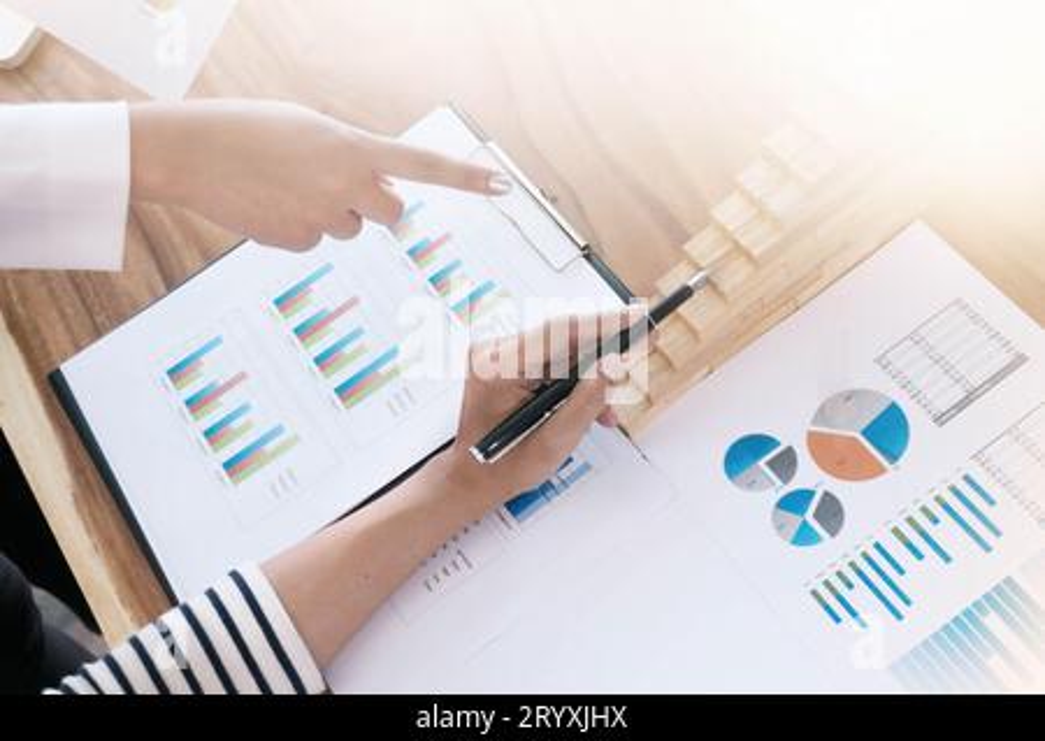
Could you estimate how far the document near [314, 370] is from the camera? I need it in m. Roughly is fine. Its depth is about 0.88 m.
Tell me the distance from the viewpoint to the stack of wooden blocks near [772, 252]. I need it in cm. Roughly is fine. Its depth is about 85 cm.
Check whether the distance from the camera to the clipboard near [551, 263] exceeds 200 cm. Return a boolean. false
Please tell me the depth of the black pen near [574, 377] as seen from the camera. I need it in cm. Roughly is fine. Depth: 83 cm.
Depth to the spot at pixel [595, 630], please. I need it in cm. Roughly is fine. That's 83 cm.
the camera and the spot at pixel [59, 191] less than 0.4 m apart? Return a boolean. false
